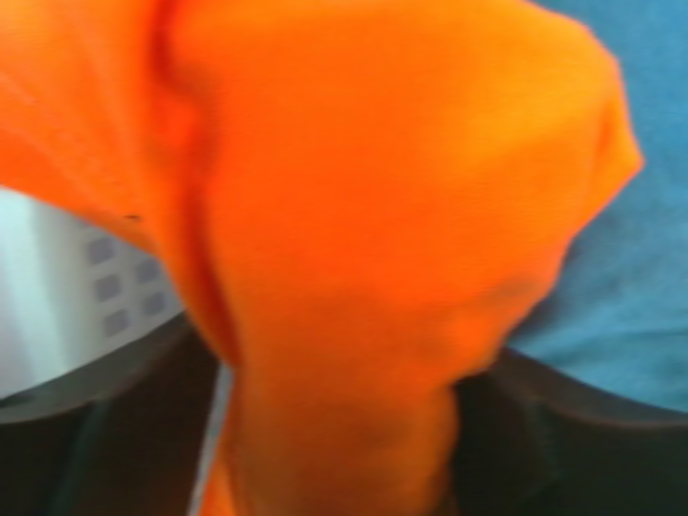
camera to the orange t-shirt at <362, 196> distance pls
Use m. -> 0.072 meters
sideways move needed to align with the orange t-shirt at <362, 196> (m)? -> right 0.007 meters
